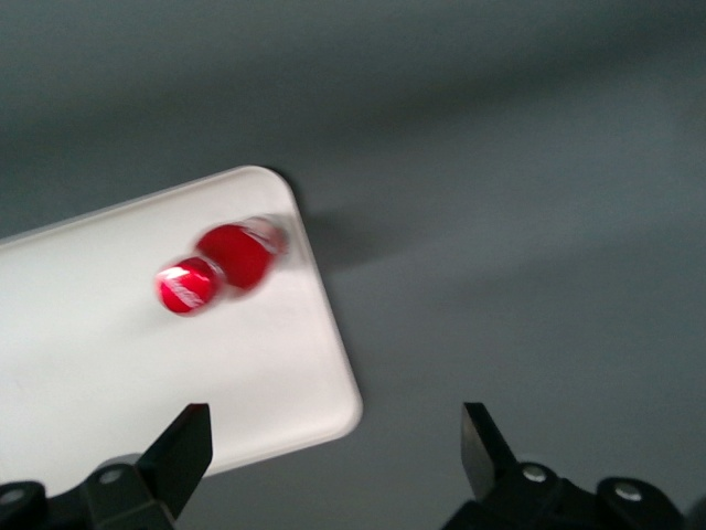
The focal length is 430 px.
**Question:** Say the depth of the tray near (132,375).
**Answer:** The depth is 39.5 cm.

**Question:** What's the depth of pixel (317,494) in this frame?
**Answer:** 42.5 cm.

**Question:** quick check: pixel (206,423) or pixel (322,424) closer to cam?
**Answer:** The nearer one is pixel (206,423).

**Question:** What distance is pixel (656,134) from the camera at?
**Answer:** 38.1 cm or so.

**Question:** How far back from the lens is pixel (212,239)?
**Answer:** Estimated at 26.8 cm.

**Question:** What's the z-distance of pixel (688,33) from the camera?
**Answer:** Pixel (688,33) sits about 36.8 cm away.

**Question:** How far do you reckon the tray near (132,375) is from pixel (688,33)?
**Answer:** Roughly 58.6 cm in a straight line.

**Question:** Looking at this photo, what's the depth of pixel (594,235)?
**Answer:** Depth: 39.4 cm.

